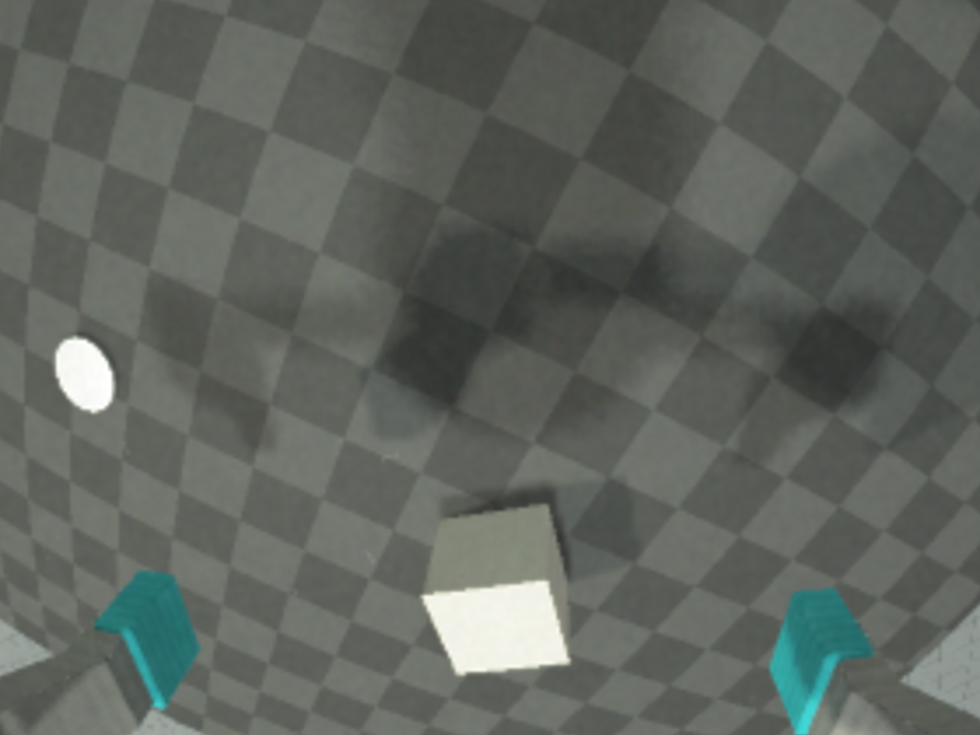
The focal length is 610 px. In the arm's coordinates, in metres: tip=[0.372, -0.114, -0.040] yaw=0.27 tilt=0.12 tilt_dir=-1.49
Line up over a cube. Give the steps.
Cube: pixel (498, 589)
Where the gripper would land: (495, 474)
Gap right in the image ≈ 0.003 m
Gap up in the image ≈ -0.012 m
Image right, in the arm's axes = (cos(yaw), sin(yaw)) = (cos(0.27), sin(0.27)) = (0.964, 0.267)
Image up, in the arm's axes = (-sin(yaw), cos(yaw)) = (-0.267, 0.964)
Move = gap right × image right + gap up × image up = 0.003 × (0.964, 0.267) + (-0.012) × (-0.267, 0.964) = (0.006, -0.011) m
Goal = tip + move = (0.372, -0.114) + (0.006, -0.011) = (0.378, -0.125) m
Distance to move = √(0.006² + (-0.011)²) = 0.013 m
Lined up before moving (within 0.02 m)? 0.013 < 0.02, so yes
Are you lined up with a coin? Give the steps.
Coin: pixel (85, 372)
Where the gripper would land: (495, 474)
Gap right in the image ≈ -0.111 m
Gap up in the image ≈ 0.028 m
Image right, in the arm's axes = (cos(yaw), sin(yaw)) = (cos(0.27), sin(0.27)) = (0.964, 0.267)
Image up, in the arm's axes = (-sin(yaw), cos(yaw)) = (-0.267, 0.964)
Move = gap right × image right + gap up × image up = -0.111 × (0.964, 0.267) + 0.028 × (-0.267, 0.964) = (-0.114, -0.003) m
Goal = tip + move = (0.372, -0.114) + (-0.114, -0.003) = (0.258, -0.117) m
Distance to move = √((-0.114)² + (-0.003)²) = 0.114 m
Lined up (within 0.02 m)? 0.114 ≥ 0.02, so no
